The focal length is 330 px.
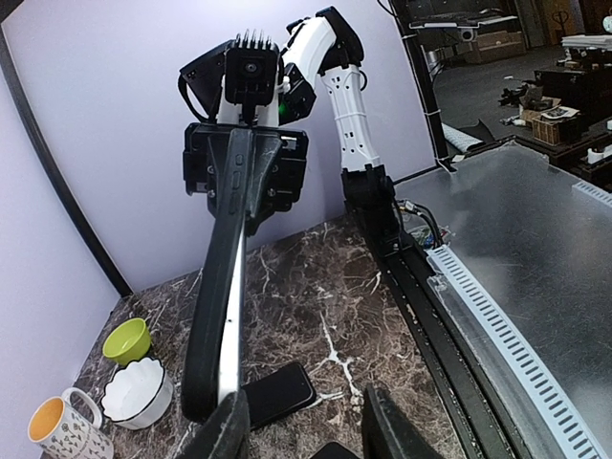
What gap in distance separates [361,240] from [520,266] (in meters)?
0.33

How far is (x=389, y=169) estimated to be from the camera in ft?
2.75

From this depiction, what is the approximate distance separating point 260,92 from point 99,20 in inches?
29.65

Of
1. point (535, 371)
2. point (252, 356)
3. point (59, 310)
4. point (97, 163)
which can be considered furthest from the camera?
point (97, 163)

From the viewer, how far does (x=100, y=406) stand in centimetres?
48.2

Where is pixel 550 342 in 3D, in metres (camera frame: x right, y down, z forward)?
(0.303, 0.135, 0.298)

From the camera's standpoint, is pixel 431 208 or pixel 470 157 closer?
pixel 431 208

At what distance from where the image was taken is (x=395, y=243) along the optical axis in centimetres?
59.8

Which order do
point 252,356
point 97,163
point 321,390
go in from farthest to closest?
point 97,163 > point 252,356 > point 321,390

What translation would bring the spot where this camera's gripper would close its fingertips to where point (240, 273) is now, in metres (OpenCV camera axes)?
(-0.024, -0.038, 0.029)

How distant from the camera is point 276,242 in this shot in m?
0.81

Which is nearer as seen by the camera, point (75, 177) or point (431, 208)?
point (431, 208)

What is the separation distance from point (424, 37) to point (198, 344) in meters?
0.82

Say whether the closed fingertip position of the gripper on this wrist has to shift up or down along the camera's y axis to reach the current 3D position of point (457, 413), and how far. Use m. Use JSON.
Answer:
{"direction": "down", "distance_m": 0.143}

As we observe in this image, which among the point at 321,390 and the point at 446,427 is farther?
the point at 321,390

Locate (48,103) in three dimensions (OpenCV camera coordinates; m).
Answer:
(-0.698, -0.354, 0.683)

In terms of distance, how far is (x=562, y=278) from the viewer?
362 millimetres

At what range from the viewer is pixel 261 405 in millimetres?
390

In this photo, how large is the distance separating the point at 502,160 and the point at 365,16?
0.50 meters

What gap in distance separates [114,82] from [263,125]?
0.68m

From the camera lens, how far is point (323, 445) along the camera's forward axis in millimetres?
319

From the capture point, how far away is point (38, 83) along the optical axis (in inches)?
25.71

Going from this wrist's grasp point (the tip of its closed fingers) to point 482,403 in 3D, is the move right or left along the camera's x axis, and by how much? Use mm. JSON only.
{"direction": "right", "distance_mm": 198}

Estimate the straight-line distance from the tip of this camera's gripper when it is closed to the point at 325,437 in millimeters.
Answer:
300

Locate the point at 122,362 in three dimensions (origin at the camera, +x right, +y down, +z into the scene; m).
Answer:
(-0.341, 0.257, 0.540)

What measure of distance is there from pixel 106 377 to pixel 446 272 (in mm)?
684

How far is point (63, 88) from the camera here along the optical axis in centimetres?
67.2
